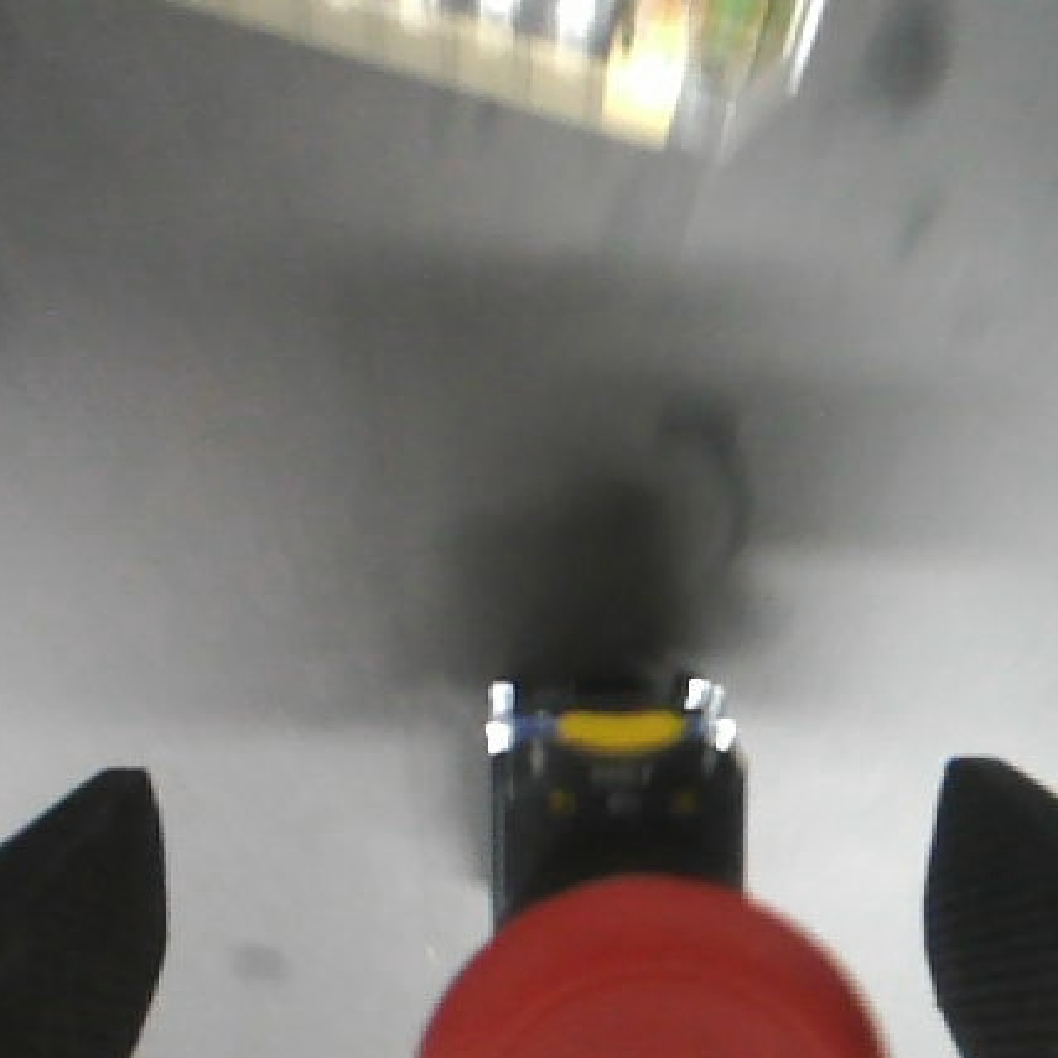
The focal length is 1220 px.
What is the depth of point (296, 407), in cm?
15.9
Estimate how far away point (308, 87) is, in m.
0.15
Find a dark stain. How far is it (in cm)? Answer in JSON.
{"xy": [910, 43], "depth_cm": 15.5}
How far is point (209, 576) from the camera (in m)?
0.16
